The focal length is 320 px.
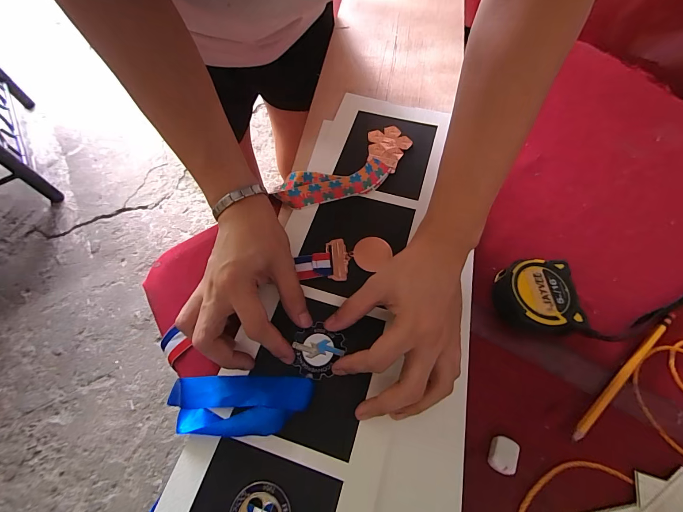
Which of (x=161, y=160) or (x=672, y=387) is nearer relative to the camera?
(x=672, y=387)

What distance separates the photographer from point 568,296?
28.3cm

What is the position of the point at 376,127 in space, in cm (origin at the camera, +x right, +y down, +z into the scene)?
(4.4, -16.0, 40.3)

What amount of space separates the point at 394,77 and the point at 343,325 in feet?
1.18

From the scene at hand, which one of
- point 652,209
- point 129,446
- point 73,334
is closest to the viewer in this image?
point 652,209

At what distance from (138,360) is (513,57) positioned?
1.16 m

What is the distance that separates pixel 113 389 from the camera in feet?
3.13

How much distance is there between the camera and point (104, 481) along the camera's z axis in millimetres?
860

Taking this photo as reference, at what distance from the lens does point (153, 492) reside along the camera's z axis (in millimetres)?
839

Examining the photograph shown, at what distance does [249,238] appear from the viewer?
0.27 meters

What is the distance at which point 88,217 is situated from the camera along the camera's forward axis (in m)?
1.22

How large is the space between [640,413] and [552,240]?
0.560 feet

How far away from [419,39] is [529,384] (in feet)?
1.59

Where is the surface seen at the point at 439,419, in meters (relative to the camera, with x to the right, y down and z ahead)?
(0.081, 0.135, 0.267)

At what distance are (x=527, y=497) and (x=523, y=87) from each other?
31.8cm

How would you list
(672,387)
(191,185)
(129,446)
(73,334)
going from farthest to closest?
1. (191,185)
2. (73,334)
3. (129,446)
4. (672,387)

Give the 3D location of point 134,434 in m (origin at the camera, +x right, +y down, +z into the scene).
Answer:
(-0.582, 0.504, 0.909)

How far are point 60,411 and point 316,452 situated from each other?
1086 millimetres

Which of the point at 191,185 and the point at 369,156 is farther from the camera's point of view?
the point at 191,185

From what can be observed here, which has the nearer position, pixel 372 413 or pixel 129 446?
pixel 372 413

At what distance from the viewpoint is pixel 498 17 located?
252mm

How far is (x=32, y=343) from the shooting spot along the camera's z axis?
1.01 metres

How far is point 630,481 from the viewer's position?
0.25 meters
